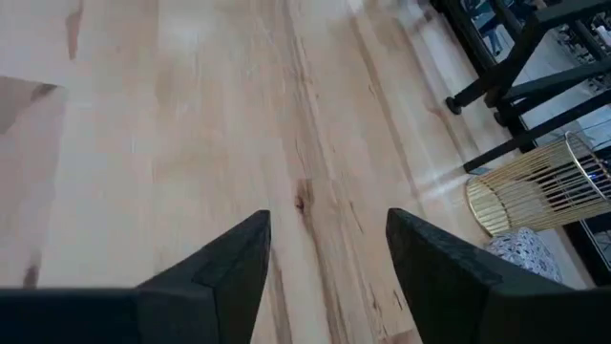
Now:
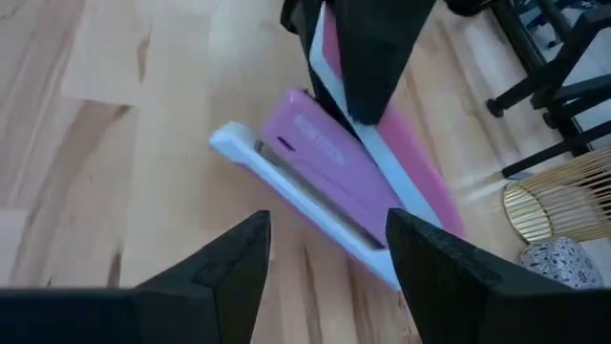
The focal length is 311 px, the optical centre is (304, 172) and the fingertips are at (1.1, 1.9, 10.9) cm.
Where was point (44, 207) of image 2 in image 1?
out of view
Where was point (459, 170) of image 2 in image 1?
[425, 165]
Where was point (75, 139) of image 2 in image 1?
out of view
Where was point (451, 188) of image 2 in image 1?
[418, 183]
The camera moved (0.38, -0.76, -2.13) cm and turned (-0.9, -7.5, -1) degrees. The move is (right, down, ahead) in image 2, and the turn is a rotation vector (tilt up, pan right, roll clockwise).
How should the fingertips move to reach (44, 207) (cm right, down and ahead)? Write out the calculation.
Same point in image 1: out of view, so can't triangulate
Depth by eye: about 15.7 cm
Right of the camera: about -13.3 cm
Down from the camera: about 1.8 cm
Offset = (right, down, depth) - fingertips = (-13.3, 1.8, 15.7) - (1.1, 1.9, 10.9) = (-14.4, -0.1, 4.8) cm
If I closed now, would that point be between the fingertips? no
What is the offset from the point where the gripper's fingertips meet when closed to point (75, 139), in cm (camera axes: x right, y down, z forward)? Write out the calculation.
Same point in image 1: out of view, so can't triangulate
Depth by eye: about 17.8 cm
Right of the camera = (x - centre x) * depth / focal length = (75 - 304) * 17.8 / 311 = -13.1 cm
Down from the camera = (y - centre y) * depth / focal length = (139 - 172) * 17.8 / 311 = -1.9 cm
Offset = (right, down, depth) - fingertips = (-13.1, -1.9, 17.8) - (1.1, 1.9, 10.9) = (-14.2, -3.8, 6.9) cm
If I closed now, would that point be between the fingertips? no
